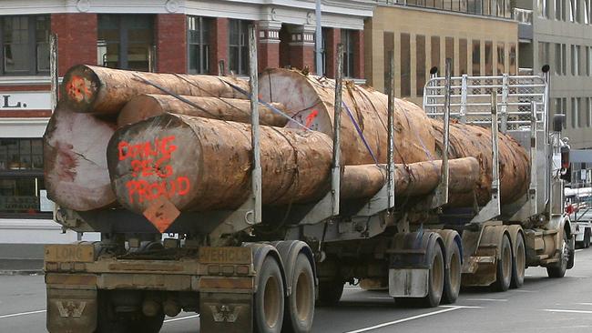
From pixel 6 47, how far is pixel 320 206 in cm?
2220

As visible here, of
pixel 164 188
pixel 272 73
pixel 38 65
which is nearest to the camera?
pixel 164 188

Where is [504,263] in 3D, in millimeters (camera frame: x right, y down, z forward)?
(3393, 1582, 25797)

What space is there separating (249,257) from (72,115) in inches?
99.7

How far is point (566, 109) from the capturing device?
74.8 metres

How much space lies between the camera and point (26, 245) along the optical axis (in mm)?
39250

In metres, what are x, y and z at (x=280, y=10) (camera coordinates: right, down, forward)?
(-0.41, -4.23, 42.88)

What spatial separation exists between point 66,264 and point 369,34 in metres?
33.2

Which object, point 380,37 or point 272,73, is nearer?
point 272,73

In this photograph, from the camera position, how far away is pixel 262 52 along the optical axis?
4228 centimetres

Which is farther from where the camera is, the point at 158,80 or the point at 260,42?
the point at 260,42

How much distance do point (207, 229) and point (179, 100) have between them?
1.42m

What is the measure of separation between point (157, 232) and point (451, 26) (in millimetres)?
40423

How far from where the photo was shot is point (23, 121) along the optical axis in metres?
38.8

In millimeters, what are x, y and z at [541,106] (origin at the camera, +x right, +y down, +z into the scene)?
(4434, -1078, 28578)

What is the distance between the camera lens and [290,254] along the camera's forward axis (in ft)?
56.9

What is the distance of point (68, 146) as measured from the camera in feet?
55.8

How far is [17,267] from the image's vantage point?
3650 centimetres

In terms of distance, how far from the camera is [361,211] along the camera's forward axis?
20.3 meters

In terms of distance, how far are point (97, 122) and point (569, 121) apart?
60098mm

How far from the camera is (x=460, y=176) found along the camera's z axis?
2359 centimetres

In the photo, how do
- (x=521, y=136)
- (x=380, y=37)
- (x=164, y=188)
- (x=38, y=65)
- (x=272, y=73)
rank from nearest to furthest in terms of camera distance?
1. (x=164, y=188)
2. (x=272, y=73)
3. (x=521, y=136)
4. (x=38, y=65)
5. (x=380, y=37)

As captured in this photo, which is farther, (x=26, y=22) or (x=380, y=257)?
(x=26, y=22)
